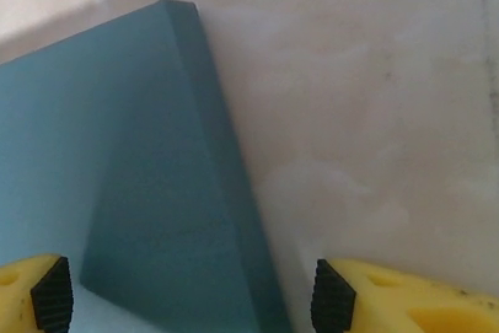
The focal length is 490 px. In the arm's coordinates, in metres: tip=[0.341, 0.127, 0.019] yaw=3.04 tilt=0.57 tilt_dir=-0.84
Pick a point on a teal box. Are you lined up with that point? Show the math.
Teal box: pixel (89, 151)
Where the gripper would land: (195, 278)
Offset right in the picture ≈ -0.021 m
Offset up in the picture ≈ 0.024 m
Picture right, in the arm's axes = (cos(yaw), sin(yaw)) = (cos(3.04), sin(3.04)) = (-0.995, 0.101)
Picture up, in the arm's axes = (-sin(yaw), cos(yaw)) = (-0.101, -0.995)
Move = offset right * picture right + offset up * picture up = -0.021 * (-0.995, 0.101) + 0.024 * (-0.101, -0.995) = (0.018, -0.026) m
Target = tip + move = (0.341, 0.127) + (0.018, -0.026) = (0.359, 0.101) m
Distance to move = sqrt(0.018^2 + (-0.026)^2) = 0.032 m
Lined up (within 0.02 m)? 0.032 >= 0.02, so no
